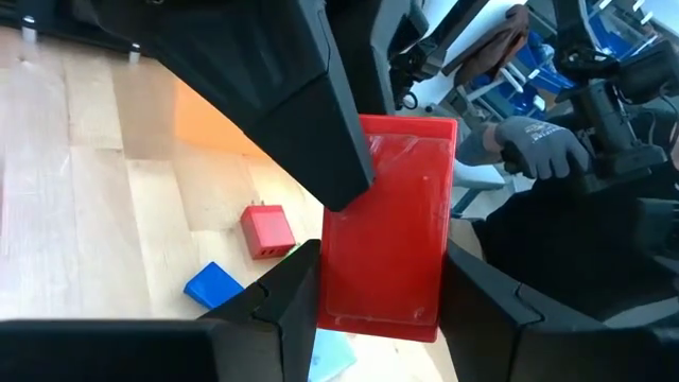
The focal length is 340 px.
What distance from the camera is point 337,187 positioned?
0.291ft

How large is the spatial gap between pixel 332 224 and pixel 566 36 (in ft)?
1.947

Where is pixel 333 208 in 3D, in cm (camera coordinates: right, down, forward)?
(-0.2, 0.4, 9.1)

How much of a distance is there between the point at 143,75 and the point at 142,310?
0.338 m

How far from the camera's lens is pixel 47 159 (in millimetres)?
326

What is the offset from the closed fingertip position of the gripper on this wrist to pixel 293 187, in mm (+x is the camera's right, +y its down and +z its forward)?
(-80, -29, 375)

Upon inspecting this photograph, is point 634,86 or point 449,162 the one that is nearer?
point 449,162

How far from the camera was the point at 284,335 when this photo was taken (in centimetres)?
6.4

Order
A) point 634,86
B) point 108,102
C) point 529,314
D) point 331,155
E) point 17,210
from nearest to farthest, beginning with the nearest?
point 529,314, point 331,155, point 17,210, point 108,102, point 634,86

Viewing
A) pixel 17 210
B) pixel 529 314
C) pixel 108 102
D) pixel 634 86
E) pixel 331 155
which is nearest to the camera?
pixel 529 314

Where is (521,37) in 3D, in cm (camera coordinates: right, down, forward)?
(147.4, -129.4, 280.6)

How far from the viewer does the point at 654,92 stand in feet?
1.451

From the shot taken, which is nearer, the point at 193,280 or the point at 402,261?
the point at 402,261

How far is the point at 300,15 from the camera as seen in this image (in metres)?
0.074

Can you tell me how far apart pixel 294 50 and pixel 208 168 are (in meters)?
0.379

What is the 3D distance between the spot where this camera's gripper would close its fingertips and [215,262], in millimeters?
264

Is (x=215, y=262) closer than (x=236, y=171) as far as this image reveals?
Yes

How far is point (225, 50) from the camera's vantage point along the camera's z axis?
0.084m

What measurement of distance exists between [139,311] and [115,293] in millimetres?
25

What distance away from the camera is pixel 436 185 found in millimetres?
91

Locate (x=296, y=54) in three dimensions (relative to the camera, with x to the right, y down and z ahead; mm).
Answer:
(-11, -32, 79)

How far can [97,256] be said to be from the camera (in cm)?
29.5

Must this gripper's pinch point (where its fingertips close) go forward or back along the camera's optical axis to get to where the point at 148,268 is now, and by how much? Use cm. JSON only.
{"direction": "forward", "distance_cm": 20.1}

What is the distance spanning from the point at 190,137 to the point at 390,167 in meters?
0.398

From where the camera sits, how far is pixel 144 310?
0.288 meters

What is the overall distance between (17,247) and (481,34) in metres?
3.235

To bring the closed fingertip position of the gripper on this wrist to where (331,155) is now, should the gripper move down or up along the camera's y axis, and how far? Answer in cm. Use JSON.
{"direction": "up", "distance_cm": 2.9}
